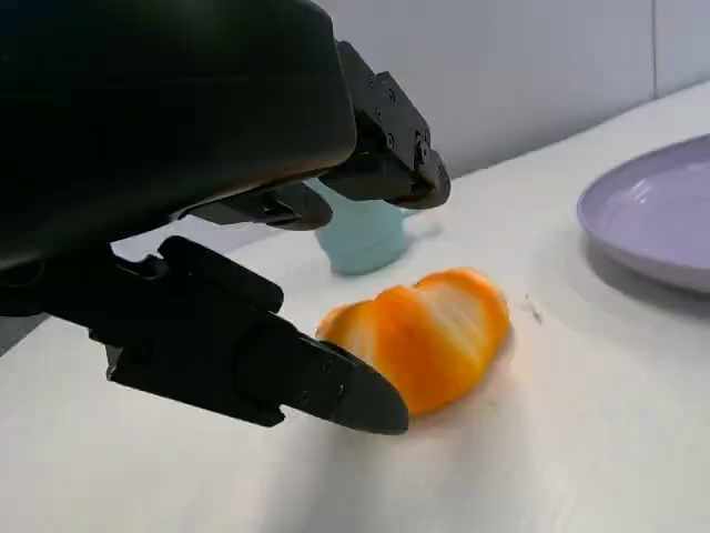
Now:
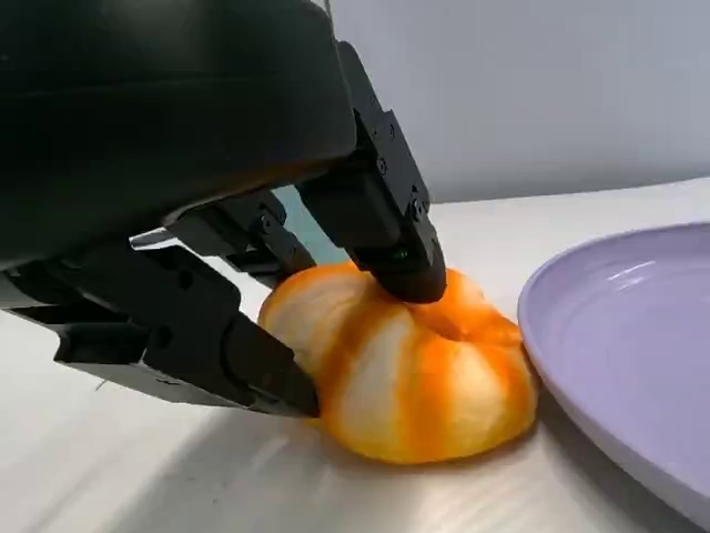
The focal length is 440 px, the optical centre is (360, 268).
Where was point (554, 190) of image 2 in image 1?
[497, 162]
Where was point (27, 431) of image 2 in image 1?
[265, 465]
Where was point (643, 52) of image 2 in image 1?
[538, 40]
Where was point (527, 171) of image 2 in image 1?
[473, 152]
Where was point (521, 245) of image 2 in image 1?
[520, 208]
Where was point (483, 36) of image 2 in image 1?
[414, 50]
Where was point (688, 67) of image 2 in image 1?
[571, 45]
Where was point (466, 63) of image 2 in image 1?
[405, 75]
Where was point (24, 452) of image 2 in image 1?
[287, 475]
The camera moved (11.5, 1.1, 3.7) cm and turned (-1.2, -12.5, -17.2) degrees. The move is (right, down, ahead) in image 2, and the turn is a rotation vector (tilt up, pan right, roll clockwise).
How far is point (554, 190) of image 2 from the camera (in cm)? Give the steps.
In image 1: (497, 162)
Lens distortion: small
With the camera's turn undone = (497, 162) rotated by (1.2, 12.5, 17.2) degrees = (642, 206)
Disparity in x = 642 - 554 = 88 px
Pixels from centre = 642 - 360 = 282 px
Depth = (focal length · move right - pixels from centre · move ahead) / disparity = (440 · 11.5 - 282 · 3.7) / 88 = (5060 - 1043.4) / 88 = 4016.6 / 88 = 45.6 cm
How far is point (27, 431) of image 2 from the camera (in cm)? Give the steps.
In image 1: (265, 465)
Lens distortion: small
With the camera's turn undone = (265, 465) rotated by (1.2, 12.5, 17.2) degrees = (311, 426)
Disparity in x = 311 - 27 = 284 px
Pixels from centre = 311 - 360 = -49 px
Depth = (focal length · move right - pixels from centre · move ahead) / disparity = (440 · 11.5 - (-49) · 3.7) / 284 = (5060 - (-181.3)) / 284 = 5241.3 / 284 = 18.5 cm
